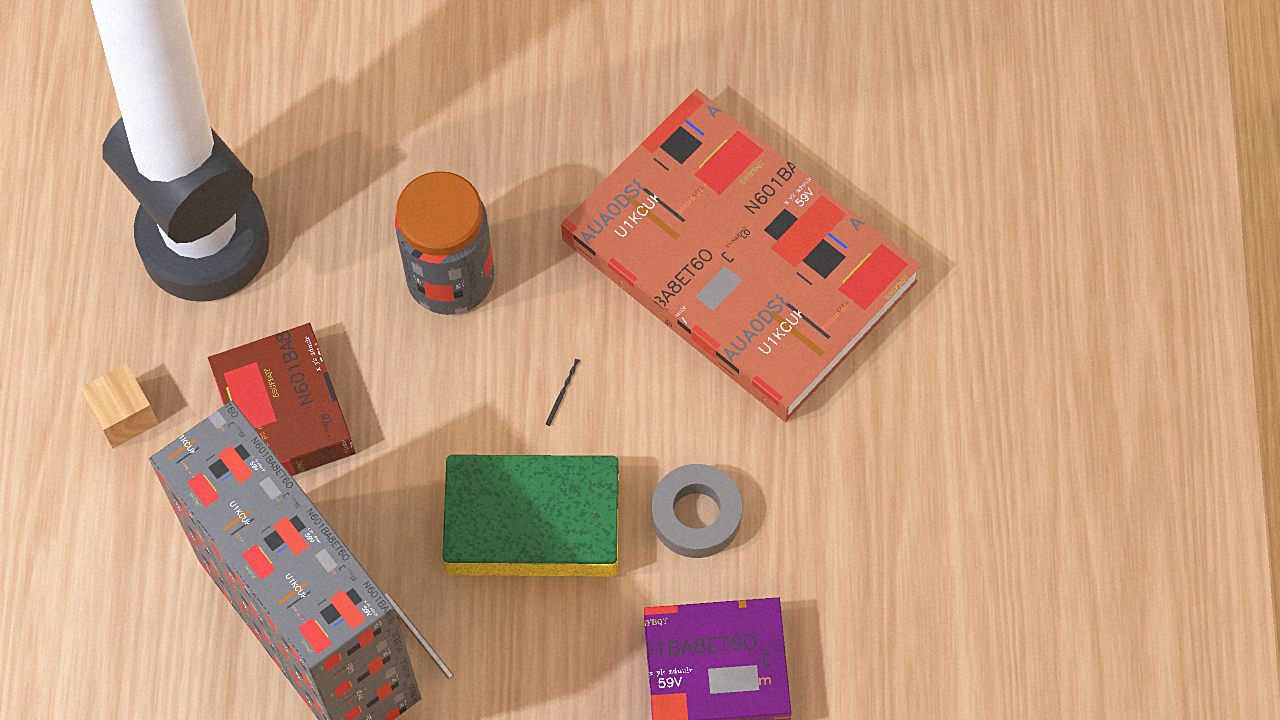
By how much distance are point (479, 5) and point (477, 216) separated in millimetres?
250

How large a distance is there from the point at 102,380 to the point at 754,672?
1.580ft

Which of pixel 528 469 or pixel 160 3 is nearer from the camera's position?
pixel 160 3

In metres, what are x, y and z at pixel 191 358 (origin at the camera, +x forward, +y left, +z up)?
(1.910, 0.310, 0.001)

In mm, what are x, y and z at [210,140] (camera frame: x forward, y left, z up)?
(1795, 279, 142)

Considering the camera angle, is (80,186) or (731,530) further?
(80,186)

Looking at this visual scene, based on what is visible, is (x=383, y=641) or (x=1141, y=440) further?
(x=1141, y=440)

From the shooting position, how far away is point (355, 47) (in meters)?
2.003

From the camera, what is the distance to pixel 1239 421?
188.6cm

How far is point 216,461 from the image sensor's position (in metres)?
1.668

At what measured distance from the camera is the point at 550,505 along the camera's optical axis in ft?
6.009

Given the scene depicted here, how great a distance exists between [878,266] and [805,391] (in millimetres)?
102

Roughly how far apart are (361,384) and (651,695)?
30.5 cm

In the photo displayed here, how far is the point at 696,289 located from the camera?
189.7cm

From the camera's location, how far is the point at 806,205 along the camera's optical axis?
75.64 inches

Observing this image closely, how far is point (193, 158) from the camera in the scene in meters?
1.780

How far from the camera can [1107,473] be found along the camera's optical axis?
1872mm
